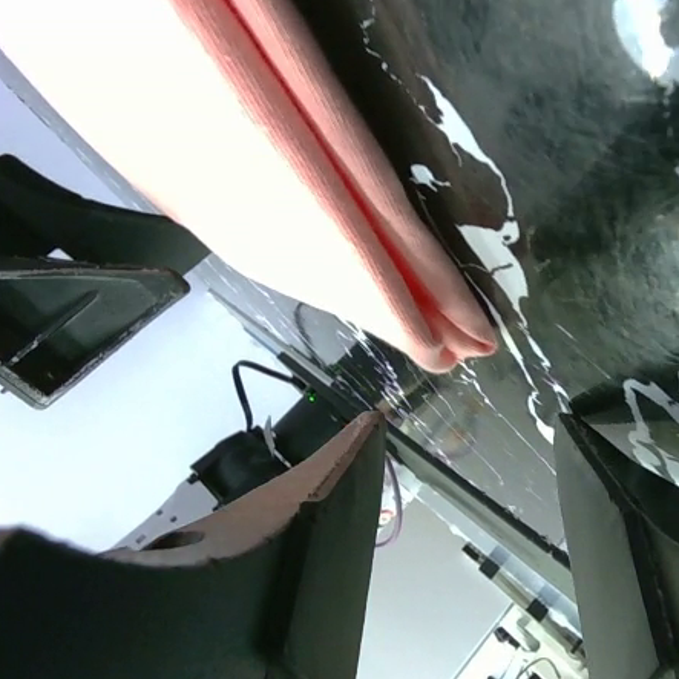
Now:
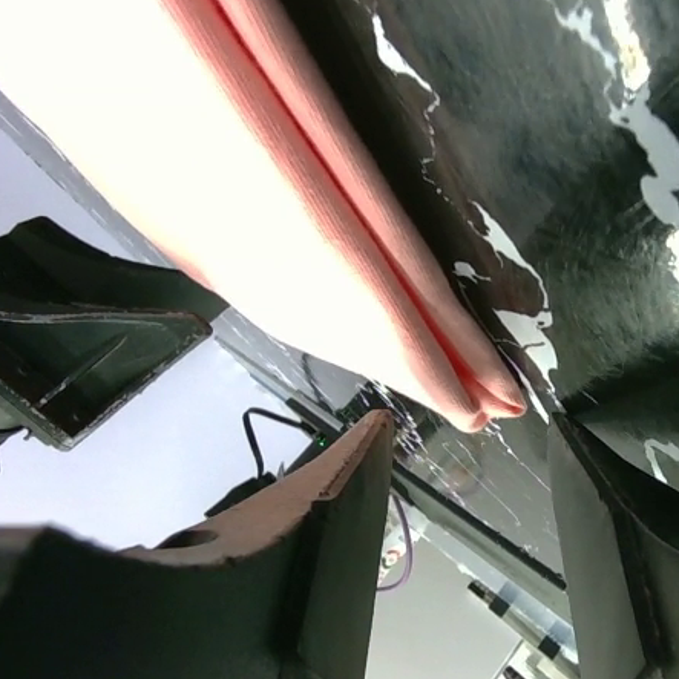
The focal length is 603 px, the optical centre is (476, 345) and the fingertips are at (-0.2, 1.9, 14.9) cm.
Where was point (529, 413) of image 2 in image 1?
[501, 352]
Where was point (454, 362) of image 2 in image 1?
[414, 289]
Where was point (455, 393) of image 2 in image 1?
[417, 326]
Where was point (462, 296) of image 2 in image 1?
[422, 211]
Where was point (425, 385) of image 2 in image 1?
[391, 322]
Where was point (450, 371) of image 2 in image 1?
[410, 301]
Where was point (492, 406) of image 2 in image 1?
[459, 342]
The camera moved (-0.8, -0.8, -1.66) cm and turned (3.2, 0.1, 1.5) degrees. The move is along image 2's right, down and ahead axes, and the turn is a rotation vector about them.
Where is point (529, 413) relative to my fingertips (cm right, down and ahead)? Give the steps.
Same point in image 1: (501, 352)
Lens distortion: small
Without the rotation = (501, 352) rotated by (-3.2, -0.1, -1.5) degrees = (501, 385)
Disparity in x = 501 − 529 = -28 px
Pixels from centre = 501 − 476 = 25 px
Depth = (focal length × move right − pixels from centre × move ahead) / disparity = (603 × (-0.8) − 25 × (-1.66)) / (-28) = (-482.4 − (-41.5)) / (-28) = -440.9 / (-28) = 15.7 cm
Right of the camera = (x − centre x) × depth / focal length = (529 − 476) × 15.7 / 603 = 1.4 cm
Down from the camera = (y − centre y) × depth / focal length = (413 − 345) × 15.7 / 603 = 1.8 cm
From the fingertips = (right, down, depth) − fingertips = (1.4, 1.8, 15.7) − (-0.2, 1.9, 14.9) = (1.6, -0.1, 0.8) cm
Would the fingertips close on that exact spot? maybe
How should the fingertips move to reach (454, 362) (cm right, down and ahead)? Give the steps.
Same point in image 1: (414, 289)
Lens distortion: small
Without the rotation = (414, 289) rotated by (-3.2, -0.1, -1.5) degrees = (412, 324)
Disparity in x = 412 − 454 = -42 px
Pixels from centre = 412 − 476 = -64 px
Depth = (focal length × move right − pixels from centre × move ahead) / disparity = (603 × (-0.8) − (-64) × (-1.66)) / (-42) = (-482.4 − 106.24) / (-42) = -588.64 / (-42) = 14.0 cm
Right of the camera = (x − centre x) × depth / focal length = (454 − 476) × 14.0 / 603 = -0.5 cm
Down from the camera = (y − centre y) × depth / focal length = (362 − 345) × 14.0 / 603 = 0.4 cm
From the fingertips = (right, down, depth) − fingertips = (-0.5, 0.4, 14.0) − (-0.2, 1.9, 14.9) = (-0.3, -1.5, -0.9) cm
Would the fingertips close on that exact spot? maybe
